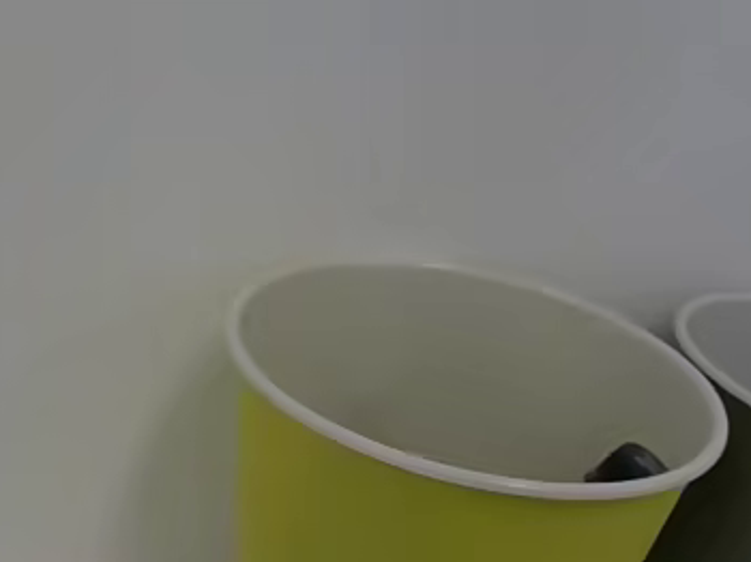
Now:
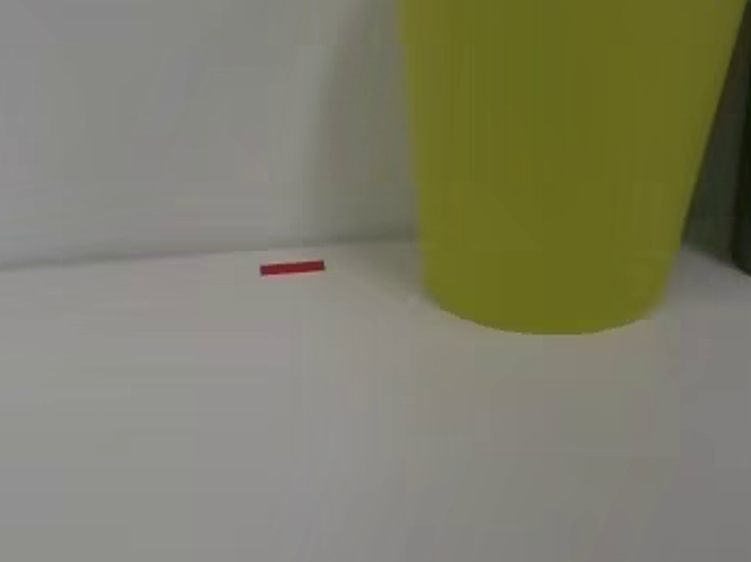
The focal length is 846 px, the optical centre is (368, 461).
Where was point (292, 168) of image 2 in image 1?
[88, 537]
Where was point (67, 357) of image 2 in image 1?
out of view
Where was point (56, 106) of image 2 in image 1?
out of view
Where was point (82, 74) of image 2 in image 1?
out of view
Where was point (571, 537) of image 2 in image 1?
out of view
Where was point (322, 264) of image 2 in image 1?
out of view
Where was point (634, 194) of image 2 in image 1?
out of view
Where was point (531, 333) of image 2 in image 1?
out of view
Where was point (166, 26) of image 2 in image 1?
out of view
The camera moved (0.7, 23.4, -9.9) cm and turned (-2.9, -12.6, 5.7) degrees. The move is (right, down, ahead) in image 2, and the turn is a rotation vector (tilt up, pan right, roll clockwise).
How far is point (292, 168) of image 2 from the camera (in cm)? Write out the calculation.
Same point in image 1: (88, 537)
Lens distortion: small
Corrected for the turn = (88, 537) rotated by (2.9, 12.6, -5.7) degrees = (290, 509)
Disparity in y = 509 - 168 = 341 px
Pixels from centre = 509 - 461 = 48 px
Depth = (focal length * move down - pixels from centre * move ahead) / disparity = (846 * 23.4 - 48 * (-9.9)) / 341 = (19796.4 - (-475.2)) / 341 = 20271.6 / 341 = 59.4 cm
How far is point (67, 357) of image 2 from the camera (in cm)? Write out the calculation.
Same point in image 1: out of view, so can't triangulate
Estimated depth: about 50.3 cm
